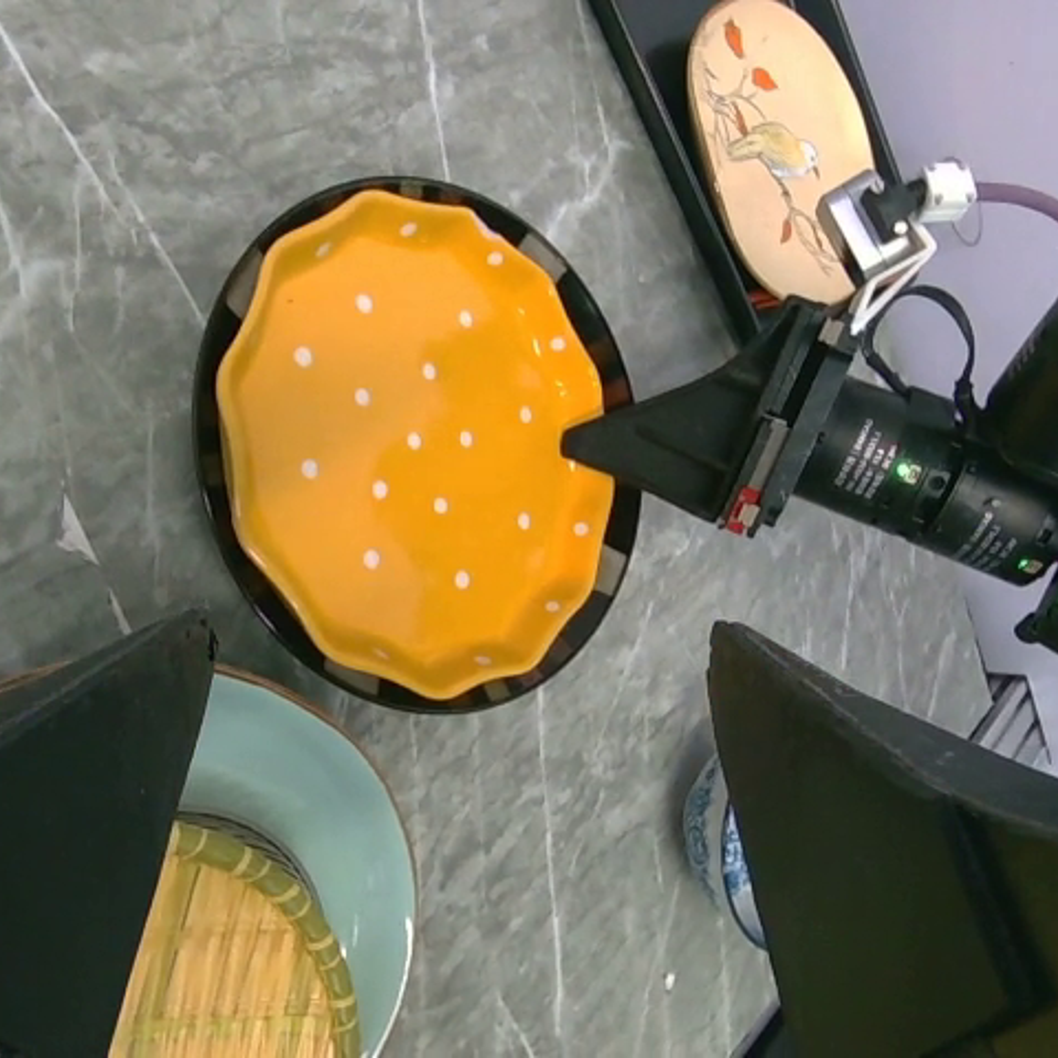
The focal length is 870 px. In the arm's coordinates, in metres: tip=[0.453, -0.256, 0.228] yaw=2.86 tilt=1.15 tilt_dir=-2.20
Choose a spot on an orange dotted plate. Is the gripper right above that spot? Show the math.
Orange dotted plate: pixel (404, 375)
Going straight down, the gripper lands at: (132, 650)
Gap right in the picture ≈ 0.085 m
Gap up in the picture ≈ 0.111 m
Picture right, in the arm's axes = (cos(yaw), sin(yaw)) = (cos(2.86), sin(2.86)) = (-0.961, 0.278)
Picture up, in the arm's axes = (-sin(yaw), cos(yaw)) = (-0.278, -0.961)
Move = gap right * picture right + gap up * picture up = 0.085 * (-0.961, 0.278) + 0.111 * (-0.278, -0.961) = (-0.113, -0.083) m
New position = tip + move = (0.453, -0.256) + (-0.113, -0.083) = (0.340, -0.339) m
Distance to move = sqrt((-0.113)^2 + (-0.083)^2) = 0.140 m
Lined up (within 0.02 m)? 0.140 >= 0.02, so no
